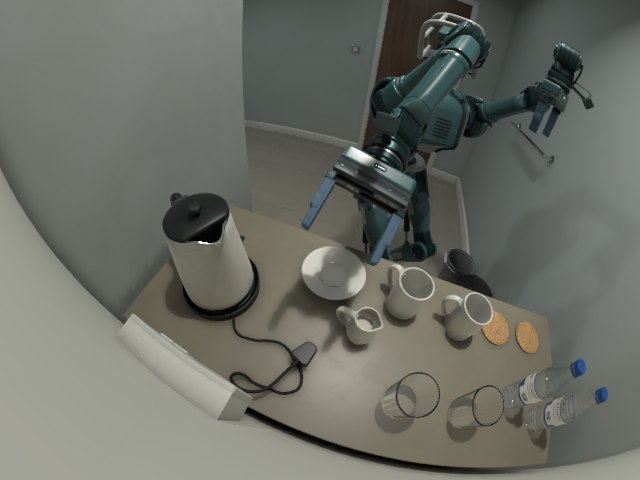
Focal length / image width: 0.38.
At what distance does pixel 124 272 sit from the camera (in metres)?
0.450

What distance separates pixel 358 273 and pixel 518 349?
0.491m

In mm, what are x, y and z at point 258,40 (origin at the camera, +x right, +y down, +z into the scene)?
(-728, -2361, 2148)

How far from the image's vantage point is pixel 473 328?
1.352 feet

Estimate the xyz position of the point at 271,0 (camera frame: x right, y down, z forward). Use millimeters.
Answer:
(-538, -2659, 1739)

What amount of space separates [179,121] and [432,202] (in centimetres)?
226.3

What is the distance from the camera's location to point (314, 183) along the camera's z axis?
7.251 feet

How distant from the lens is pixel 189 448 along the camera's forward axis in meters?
0.060

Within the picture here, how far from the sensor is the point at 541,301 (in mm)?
684

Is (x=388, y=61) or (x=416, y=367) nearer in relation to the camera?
(x=416, y=367)

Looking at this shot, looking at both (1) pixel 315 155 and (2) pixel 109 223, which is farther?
(1) pixel 315 155

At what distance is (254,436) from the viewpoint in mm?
171

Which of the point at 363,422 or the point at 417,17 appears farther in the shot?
the point at 417,17

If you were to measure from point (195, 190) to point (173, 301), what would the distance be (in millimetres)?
318

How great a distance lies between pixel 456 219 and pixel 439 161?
0.789 meters

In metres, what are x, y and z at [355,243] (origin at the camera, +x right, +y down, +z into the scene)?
(0.255, 0.025, 1.744)

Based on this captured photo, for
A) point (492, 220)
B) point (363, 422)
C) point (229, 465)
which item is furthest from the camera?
point (492, 220)

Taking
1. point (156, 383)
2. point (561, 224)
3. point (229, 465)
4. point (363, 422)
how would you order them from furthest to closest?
1. point (561, 224)
2. point (363, 422)
3. point (156, 383)
4. point (229, 465)

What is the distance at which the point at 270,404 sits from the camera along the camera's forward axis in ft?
1.189

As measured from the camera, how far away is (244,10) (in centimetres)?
188.1

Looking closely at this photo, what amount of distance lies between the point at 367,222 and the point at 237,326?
700 millimetres

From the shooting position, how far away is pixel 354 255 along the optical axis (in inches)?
23.33

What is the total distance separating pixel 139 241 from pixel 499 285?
156.2 centimetres
